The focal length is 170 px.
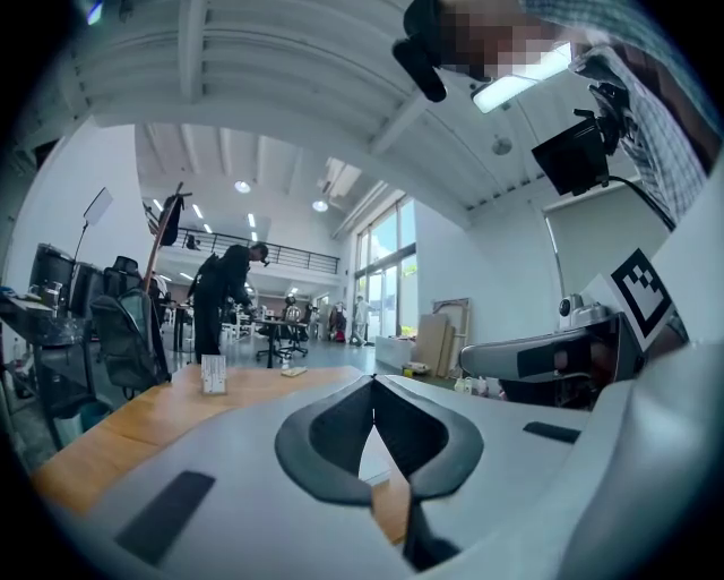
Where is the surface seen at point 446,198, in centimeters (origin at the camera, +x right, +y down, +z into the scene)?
(111.8, -130.2, 214.9)

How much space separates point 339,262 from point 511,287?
5813 millimetres

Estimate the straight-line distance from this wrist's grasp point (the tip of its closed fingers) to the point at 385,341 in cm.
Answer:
338.8

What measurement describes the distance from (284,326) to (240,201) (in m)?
5.227

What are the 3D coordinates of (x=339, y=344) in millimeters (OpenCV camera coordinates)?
(-849, 1677, 5038)

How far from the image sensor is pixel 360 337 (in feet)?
17.248

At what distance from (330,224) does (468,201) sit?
5488 millimetres

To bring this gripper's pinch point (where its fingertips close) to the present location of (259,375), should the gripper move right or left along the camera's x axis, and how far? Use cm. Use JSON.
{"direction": "left", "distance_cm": 56.4}

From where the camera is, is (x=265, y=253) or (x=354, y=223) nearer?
(x=265, y=253)

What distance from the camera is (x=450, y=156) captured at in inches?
62.32

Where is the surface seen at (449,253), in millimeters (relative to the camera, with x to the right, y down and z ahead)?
(1481, -667, 2891)

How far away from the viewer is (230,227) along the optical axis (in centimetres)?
498.7

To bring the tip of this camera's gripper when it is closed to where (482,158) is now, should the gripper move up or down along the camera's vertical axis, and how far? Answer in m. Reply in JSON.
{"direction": "up", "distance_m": 1.636}

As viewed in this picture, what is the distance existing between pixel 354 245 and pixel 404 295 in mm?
3256

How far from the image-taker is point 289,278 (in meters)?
5.960

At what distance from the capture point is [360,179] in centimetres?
474.7

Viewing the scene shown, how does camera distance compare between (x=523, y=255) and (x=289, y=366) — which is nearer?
(x=523, y=255)

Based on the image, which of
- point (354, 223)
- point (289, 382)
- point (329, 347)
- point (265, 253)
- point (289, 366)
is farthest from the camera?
point (354, 223)

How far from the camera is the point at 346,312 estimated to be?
19.331 feet

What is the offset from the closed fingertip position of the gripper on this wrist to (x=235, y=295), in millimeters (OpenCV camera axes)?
(-1345, -2, 1375)

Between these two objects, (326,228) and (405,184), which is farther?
(326,228)

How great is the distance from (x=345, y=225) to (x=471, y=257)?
5031mm

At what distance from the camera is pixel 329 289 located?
650.6 cm

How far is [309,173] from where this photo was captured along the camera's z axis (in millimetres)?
4661

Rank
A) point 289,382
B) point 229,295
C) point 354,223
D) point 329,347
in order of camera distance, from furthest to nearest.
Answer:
point 354,223 → point 329,347 → point 229,295 → point 289,382

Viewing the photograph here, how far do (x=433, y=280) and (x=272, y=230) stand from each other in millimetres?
5709

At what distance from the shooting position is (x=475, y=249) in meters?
2.450
